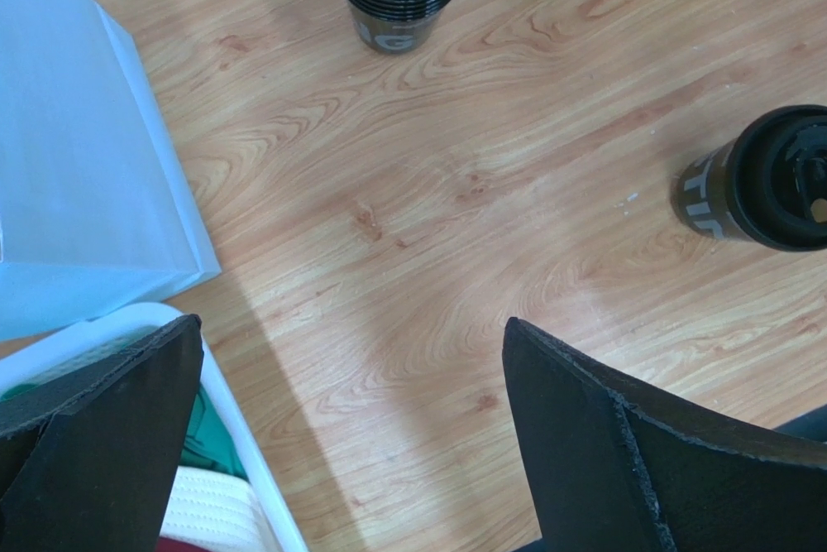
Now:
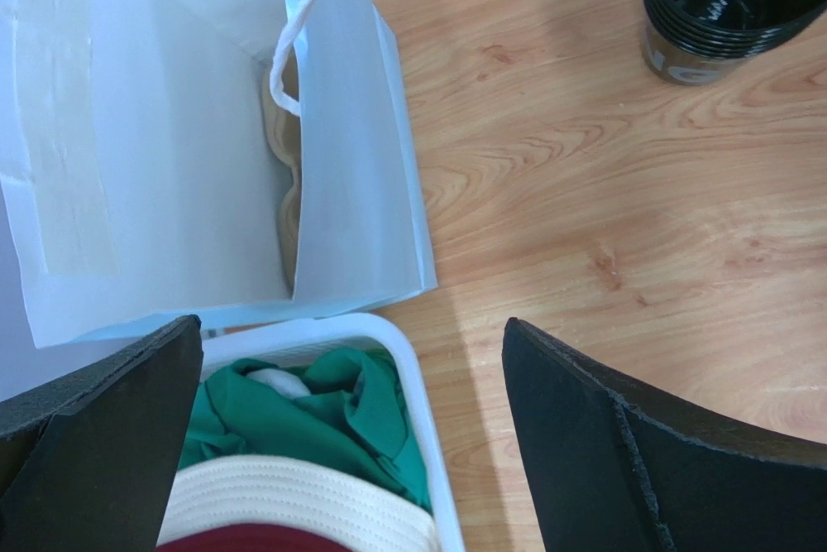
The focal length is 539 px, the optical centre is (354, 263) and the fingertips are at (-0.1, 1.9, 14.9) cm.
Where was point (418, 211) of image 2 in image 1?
[184, 200]
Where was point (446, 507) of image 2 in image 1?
[264, 478]
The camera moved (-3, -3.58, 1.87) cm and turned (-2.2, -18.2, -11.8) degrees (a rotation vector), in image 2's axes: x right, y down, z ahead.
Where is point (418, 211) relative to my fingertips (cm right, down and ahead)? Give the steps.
Match in image 1: (184, 200)
Lens distortion: small
With the camera's turn undone = (184, 200) rotated by (2.2, 18.2, 11.8) degrees = (377, 167)
Disparity in y = 167 − 211 = -44 px
Pixels from centre = 167 − 263 = -96 px
Depth = (focal length × move down − pixels from centre × move ahead) / disparity = (539 × (-3.58) − (-96) × 1.87) / (-44) = (-1929.62 − (-179.52)) / (-44) = -1750.1 / (-44) = 39.8 cm
Right of the camera = (x − centre x) × depth / focal length = (418 − 354) × 39.8 / 539 = 4.7 cm
Down from the camera = (y − centre y) × depth / focal length = (211 − 263) × 39.8 / 539 = -3.8 cm
Offset = (right, down, depth) − fingertips = (4.7, -3.8, 39.8) − (-0.1, 1.9, 14.9) = (4.8, -5.7, 24.9) cm
Would the fingertips close on that exact spot? no
